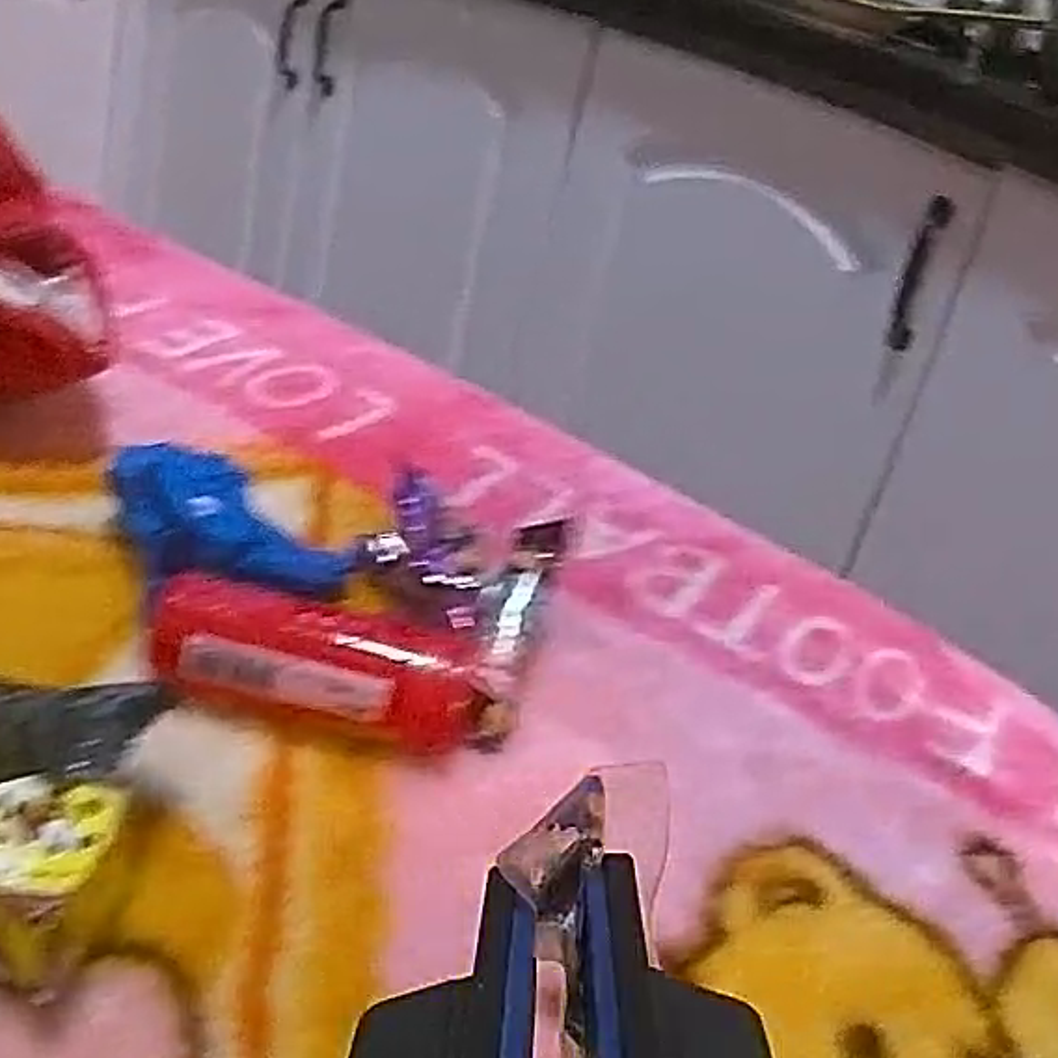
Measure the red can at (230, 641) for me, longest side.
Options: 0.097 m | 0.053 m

0.097 m

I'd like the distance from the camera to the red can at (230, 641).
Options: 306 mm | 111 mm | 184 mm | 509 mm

306 mm

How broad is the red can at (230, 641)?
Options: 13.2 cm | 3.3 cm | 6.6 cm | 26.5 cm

3.3 cm

